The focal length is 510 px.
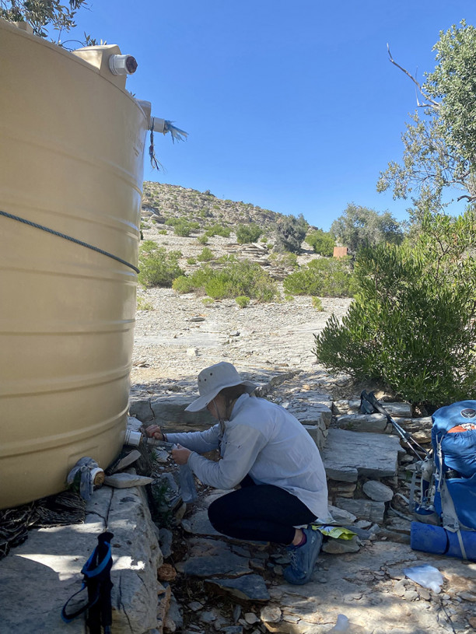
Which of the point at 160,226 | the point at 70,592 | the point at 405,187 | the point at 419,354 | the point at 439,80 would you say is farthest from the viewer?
the point at 160,226

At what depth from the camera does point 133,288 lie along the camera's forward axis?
10.5 ft

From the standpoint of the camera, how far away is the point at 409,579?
9.90ft

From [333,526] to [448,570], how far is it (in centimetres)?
72

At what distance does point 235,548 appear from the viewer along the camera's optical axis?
3.33m

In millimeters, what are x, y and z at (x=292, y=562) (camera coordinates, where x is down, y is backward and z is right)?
(1452, -3016, 320)

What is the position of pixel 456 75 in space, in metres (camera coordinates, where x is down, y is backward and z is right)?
(-4.78, -10.05, 4.33)

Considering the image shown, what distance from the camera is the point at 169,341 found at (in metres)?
10.1

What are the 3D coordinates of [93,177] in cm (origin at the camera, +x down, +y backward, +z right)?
(-72, -264, -75)

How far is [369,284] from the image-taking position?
6336mm

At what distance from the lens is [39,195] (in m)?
2.39

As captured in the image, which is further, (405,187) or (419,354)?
(405,187)

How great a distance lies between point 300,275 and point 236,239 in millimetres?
15944

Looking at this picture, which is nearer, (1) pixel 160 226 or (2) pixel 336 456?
(2) pixel 336 456

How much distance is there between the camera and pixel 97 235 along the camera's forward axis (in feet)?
8.83

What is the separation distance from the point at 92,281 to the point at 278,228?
95.2 feet

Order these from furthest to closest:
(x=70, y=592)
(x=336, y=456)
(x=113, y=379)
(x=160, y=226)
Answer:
1. (x=160, y=226)
2. (x=336, y=456)
3. (x=113, y=379)
4. (x=70, y=592)

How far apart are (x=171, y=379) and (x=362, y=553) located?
3.80m

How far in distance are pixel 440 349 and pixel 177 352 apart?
4.56m

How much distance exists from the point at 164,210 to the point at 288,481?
42173 millimetres

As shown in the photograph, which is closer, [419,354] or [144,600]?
[144,600]

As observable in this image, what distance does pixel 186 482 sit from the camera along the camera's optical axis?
3523mm

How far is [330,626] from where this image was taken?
2551 millimetres
